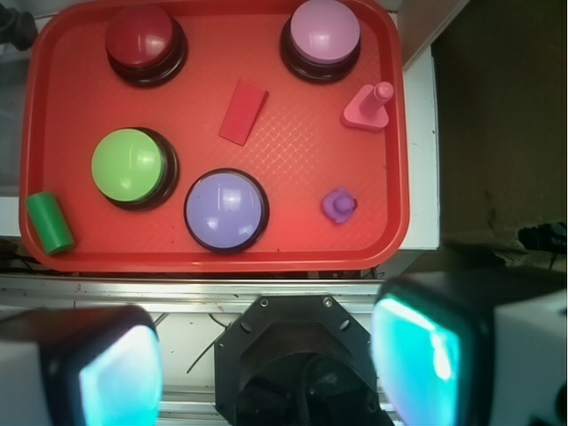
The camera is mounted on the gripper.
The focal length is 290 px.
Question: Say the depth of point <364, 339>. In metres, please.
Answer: around 0.258m

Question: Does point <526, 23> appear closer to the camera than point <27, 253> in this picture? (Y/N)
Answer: Y

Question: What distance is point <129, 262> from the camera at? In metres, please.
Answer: around 0.281m

